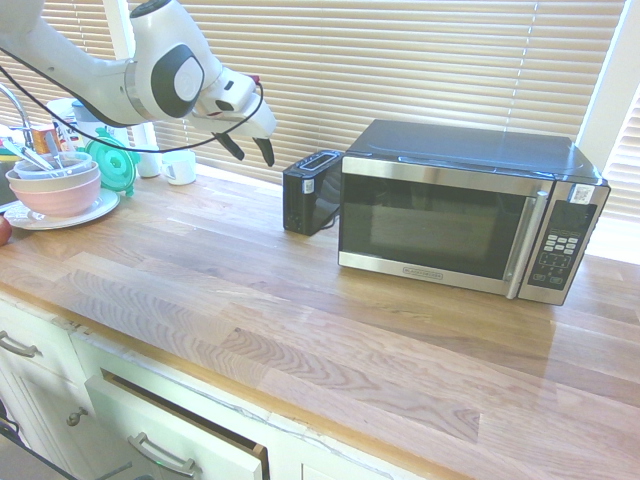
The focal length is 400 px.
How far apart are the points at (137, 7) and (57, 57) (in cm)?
13.3
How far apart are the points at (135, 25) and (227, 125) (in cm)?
22.4
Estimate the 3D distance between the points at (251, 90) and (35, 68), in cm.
29.8
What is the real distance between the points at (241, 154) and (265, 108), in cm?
19.4
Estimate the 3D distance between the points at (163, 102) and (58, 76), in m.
0.136
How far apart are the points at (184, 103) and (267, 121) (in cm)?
16.4
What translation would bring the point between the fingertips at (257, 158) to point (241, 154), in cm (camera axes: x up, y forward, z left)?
1.1, 1.2, 3.7
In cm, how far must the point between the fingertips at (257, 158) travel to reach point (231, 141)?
6.4
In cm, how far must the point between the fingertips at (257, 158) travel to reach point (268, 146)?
7.4
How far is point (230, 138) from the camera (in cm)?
82.6
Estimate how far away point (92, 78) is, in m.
0.574
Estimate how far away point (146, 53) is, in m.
0.550
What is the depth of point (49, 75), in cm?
52.8
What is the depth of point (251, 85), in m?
0.666
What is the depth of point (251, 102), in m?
0.676
